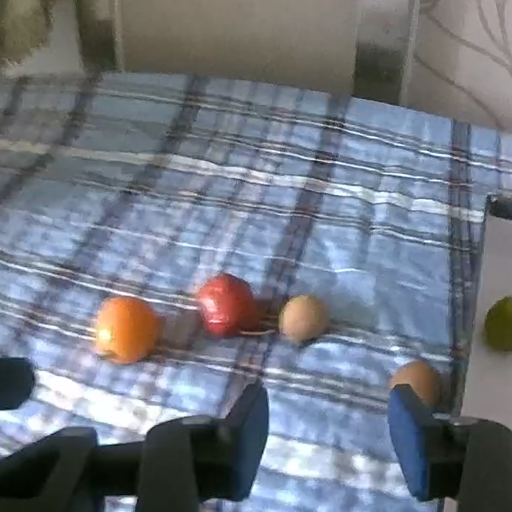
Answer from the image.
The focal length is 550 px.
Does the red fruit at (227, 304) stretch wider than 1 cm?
Yes
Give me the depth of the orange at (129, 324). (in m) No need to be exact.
About 0.25 m from the camera.
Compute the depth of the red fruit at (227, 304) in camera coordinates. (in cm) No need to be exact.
26 cm from the camera.
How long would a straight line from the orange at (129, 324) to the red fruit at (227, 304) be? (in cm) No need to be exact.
Roughly 5 cm in a straight line.
